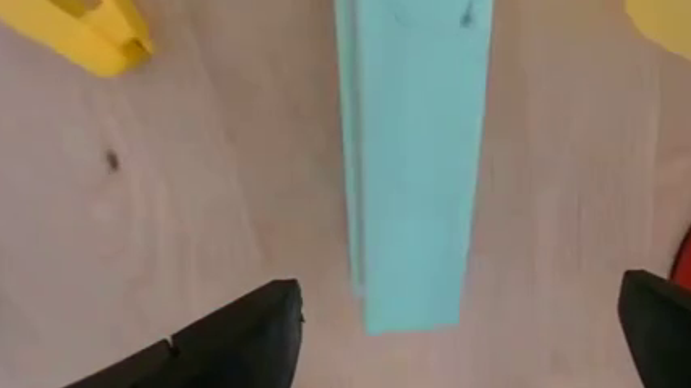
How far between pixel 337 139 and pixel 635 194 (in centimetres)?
11.2

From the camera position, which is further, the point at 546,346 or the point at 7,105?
the point at 546,346

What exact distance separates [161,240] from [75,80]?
0.054 meters

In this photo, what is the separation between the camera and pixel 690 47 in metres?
0.123

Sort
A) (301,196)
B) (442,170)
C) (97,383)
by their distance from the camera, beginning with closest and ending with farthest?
(97,383) < (442,170) < (301,196)

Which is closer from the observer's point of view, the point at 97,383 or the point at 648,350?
the point at 97,383

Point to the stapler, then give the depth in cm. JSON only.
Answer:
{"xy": [411, 102], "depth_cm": 11.3}

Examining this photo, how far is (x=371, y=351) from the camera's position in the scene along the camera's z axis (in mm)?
205

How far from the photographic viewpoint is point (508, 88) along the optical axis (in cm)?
16.4

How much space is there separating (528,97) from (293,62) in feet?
0.247

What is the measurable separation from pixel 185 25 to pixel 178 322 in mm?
102

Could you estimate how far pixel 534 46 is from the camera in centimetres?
15.9

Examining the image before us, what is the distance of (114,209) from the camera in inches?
6.83

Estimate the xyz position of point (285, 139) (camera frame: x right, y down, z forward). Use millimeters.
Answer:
(-18, -17, 167)

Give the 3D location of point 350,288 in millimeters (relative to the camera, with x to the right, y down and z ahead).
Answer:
(2, 35, 191)

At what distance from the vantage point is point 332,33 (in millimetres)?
155

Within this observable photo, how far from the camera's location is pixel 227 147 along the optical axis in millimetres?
167

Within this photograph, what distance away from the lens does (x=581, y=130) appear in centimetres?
17.1
